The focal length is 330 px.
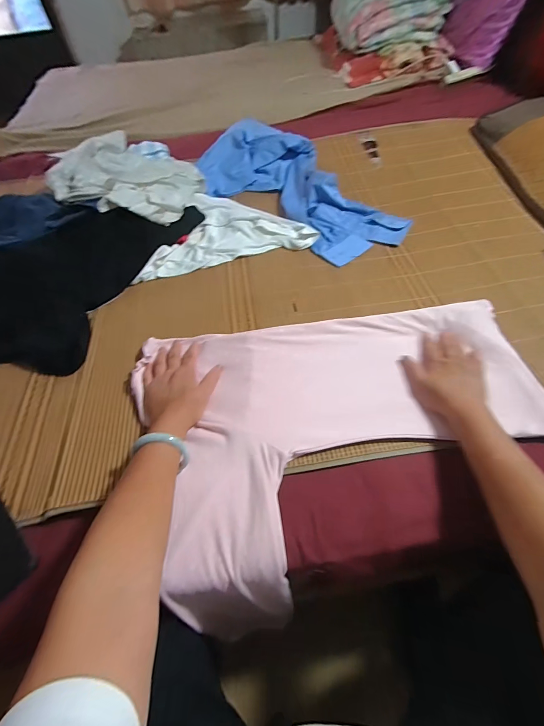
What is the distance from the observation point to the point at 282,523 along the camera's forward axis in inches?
16.59

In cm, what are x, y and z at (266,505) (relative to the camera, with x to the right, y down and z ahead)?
(-0.7, 18.0, 42.3)

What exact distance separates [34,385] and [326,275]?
578mm

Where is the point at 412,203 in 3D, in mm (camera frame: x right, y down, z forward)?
(365, -415, 870)

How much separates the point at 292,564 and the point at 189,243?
0.664 meters

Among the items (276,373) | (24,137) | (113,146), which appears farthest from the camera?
(24,137)

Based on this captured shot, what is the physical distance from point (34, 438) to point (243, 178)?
2.684ft

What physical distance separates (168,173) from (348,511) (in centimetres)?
93.5

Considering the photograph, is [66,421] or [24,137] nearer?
[66,421]

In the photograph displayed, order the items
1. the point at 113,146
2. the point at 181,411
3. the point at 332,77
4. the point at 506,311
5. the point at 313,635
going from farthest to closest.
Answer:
the point at 332,77, the point at 113,146, the point at 313,635, the point at 506,311, the point at 181,411

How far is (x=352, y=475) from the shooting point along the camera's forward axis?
1.480ft

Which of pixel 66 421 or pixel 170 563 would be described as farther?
pixel 66 421

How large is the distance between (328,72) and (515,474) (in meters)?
1.687

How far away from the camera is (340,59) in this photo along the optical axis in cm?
140.0

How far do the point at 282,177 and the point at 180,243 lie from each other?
1.234ft

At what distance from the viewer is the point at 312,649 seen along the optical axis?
26.90 inches

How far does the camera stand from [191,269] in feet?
2.435

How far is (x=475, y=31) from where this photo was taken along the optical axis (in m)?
1.210

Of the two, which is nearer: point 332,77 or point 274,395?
point 274,395

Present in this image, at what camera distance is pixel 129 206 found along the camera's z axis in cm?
74.6

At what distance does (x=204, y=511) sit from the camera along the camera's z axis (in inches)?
16.97

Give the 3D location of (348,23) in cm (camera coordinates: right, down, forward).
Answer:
(30.7, -136.7, 134.8)

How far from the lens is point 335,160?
0.983 metres
